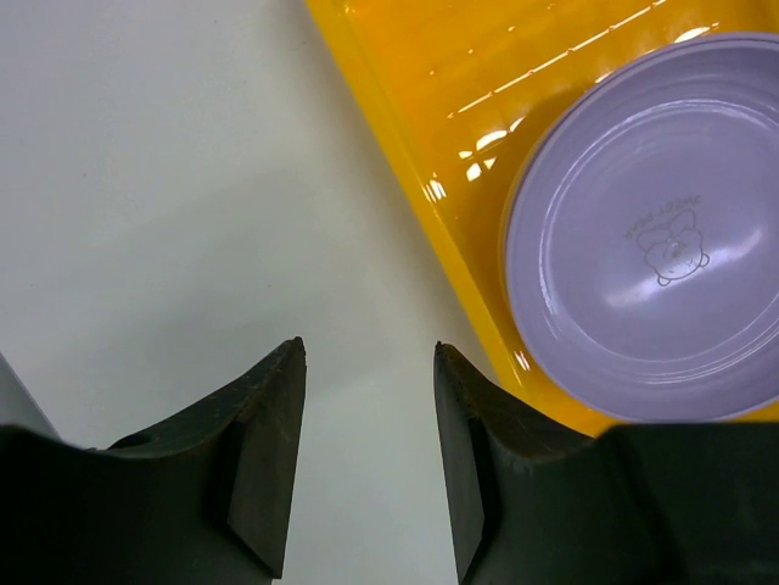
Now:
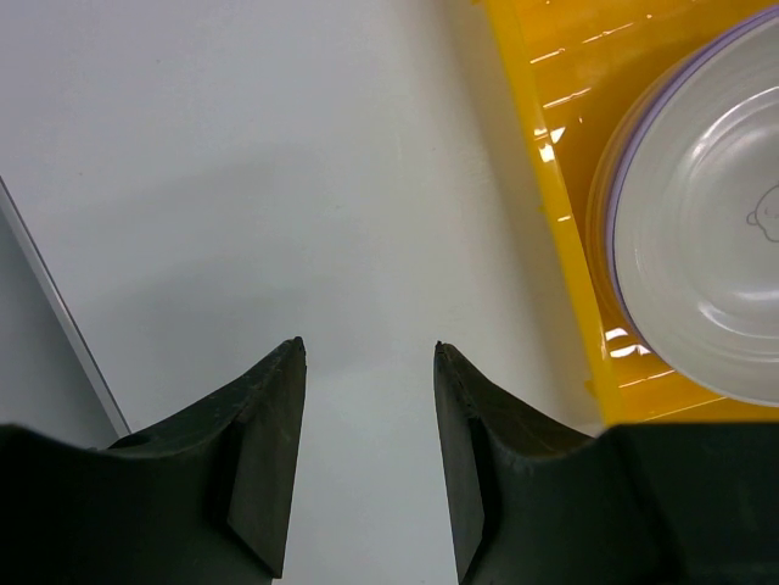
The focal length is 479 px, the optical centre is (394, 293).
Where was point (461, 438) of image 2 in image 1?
on the gripper
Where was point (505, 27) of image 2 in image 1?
[378, 118]
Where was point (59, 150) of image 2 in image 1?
[6, 267]
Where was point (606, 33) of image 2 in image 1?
[496, 91]
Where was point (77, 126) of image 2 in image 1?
[19, 244]
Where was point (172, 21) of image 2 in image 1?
[89, 138]
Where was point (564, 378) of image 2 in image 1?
hidden
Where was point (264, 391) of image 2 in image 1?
on the gripper
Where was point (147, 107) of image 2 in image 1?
[80, 219]
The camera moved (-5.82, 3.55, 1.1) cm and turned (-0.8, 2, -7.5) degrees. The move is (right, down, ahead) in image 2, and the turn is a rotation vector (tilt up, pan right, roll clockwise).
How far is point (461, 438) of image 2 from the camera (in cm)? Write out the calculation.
In image 1: it moves with the camera, so can't triangulate
Estimated depth ~ 9.3 cm
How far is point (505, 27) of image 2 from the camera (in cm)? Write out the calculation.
In image 1: (378, 118)
Lens distortion: small
With the camera's turn undone = (378, 118) rotated by (0.8, -2, 7.5) degrees = (385, 109)
Parallax in x = 385 - 505 = -120 px
Pixels from centre = 385 - 394 = -9 px
Depth = (focal length * move right - pixels from centre * move ahead) / parallax = (479 * (-5.82) - (-9) * 1.1) / (-120) = (-2787.78 - (-9.9)) / (-120) = -2777.88 / (-120) = 23.1 cm
